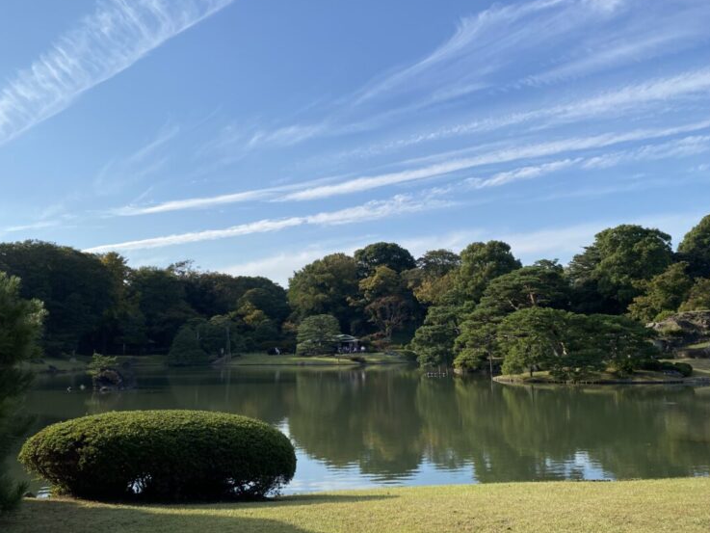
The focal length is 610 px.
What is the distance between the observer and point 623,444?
1204cm

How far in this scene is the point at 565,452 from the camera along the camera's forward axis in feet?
37.7

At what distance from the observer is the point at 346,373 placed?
37.0 metres

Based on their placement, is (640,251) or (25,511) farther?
(640,251)

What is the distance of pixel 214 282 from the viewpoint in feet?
190

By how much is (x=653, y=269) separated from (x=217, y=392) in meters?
27.8

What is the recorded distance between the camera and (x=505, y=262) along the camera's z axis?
135 ft

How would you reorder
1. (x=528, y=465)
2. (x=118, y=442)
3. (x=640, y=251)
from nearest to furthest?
(x=118, y=442), (x=528, y=465), (x=640, y=251)

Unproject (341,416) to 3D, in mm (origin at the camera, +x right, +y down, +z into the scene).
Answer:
(-380, 4199, 17084)

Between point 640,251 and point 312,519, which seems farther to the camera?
point 640,251

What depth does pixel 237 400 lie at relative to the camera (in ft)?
69.9

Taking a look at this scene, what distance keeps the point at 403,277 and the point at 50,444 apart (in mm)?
47381

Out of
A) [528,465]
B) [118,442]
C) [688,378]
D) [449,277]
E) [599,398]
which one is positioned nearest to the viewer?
[118,442]

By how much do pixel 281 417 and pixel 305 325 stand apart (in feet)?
99.8

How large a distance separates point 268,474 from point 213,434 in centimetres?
73

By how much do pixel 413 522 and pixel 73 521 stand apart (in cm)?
261

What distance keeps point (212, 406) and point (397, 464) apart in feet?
32.9

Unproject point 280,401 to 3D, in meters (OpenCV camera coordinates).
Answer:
(-2.57, 4.67, 21.11)

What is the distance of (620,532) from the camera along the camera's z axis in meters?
4.23

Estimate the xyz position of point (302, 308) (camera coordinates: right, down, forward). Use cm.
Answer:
(-452, 369, 5288)

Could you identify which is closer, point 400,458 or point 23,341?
point 23,341

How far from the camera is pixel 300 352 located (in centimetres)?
4711

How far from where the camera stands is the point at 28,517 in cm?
485
